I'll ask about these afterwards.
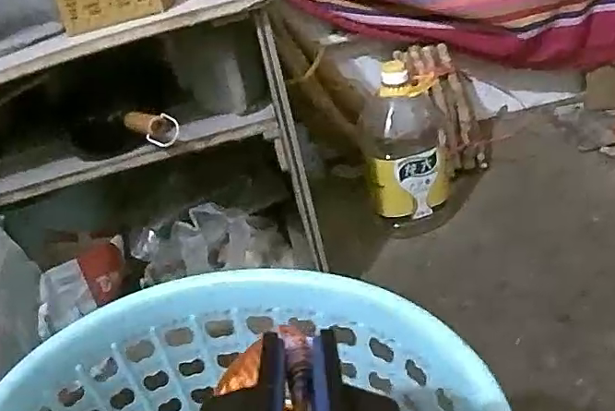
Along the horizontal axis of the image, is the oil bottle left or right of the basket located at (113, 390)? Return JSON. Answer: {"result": "right"}
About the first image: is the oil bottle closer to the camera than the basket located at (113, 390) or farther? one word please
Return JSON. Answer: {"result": "farther"}
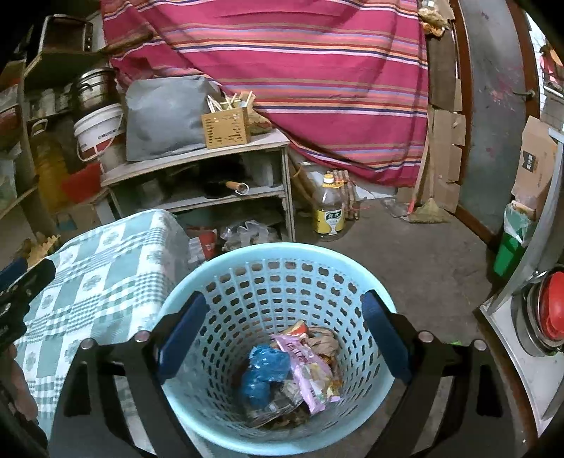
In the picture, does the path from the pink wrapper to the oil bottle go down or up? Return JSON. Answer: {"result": "up"}
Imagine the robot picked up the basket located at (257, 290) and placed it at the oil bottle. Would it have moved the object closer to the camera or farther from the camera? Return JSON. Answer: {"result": "farther"}
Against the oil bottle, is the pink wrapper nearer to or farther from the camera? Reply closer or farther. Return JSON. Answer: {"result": "closer"}
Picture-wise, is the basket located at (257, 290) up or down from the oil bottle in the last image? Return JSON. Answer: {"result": "down"}
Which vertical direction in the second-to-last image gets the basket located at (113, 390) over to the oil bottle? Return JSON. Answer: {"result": "up"}
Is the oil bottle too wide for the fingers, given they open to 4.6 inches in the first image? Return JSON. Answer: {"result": true}
